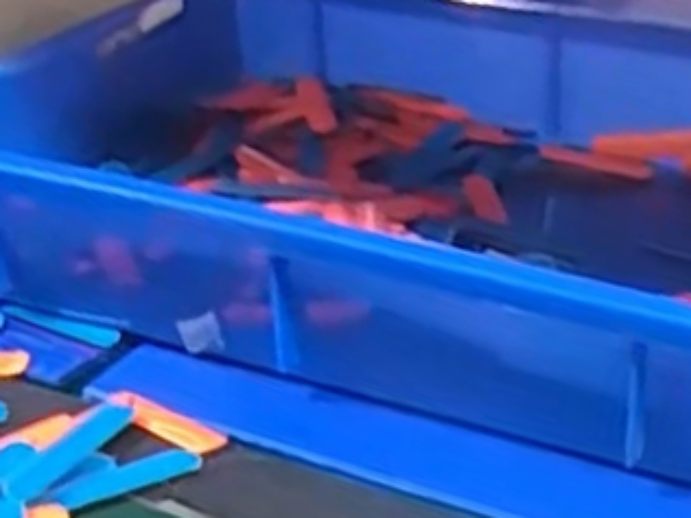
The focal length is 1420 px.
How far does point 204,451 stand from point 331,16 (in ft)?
1.167

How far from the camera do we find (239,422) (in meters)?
0.567

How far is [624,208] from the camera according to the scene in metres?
0.701

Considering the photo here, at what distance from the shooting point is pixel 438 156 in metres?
0.761

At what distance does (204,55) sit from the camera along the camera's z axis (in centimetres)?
82.5

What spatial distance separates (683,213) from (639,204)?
2.5 cm

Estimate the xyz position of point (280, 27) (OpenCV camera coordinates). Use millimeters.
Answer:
(-35, -134, 842)

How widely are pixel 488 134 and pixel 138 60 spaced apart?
0.626ft

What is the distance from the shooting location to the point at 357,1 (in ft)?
2.691

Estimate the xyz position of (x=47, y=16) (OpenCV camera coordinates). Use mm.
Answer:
(-161, -132, 816)

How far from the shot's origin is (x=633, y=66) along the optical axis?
2.440 ft

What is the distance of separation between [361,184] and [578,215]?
0.112 metres

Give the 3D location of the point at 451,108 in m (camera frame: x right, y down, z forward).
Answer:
(0.060, -0.084, 0.791)

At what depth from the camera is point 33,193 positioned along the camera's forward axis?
65.2cm

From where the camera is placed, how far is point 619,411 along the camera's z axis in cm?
49.1

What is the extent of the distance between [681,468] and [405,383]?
0.119m

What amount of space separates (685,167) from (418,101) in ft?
0.524

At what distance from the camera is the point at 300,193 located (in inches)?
27.46
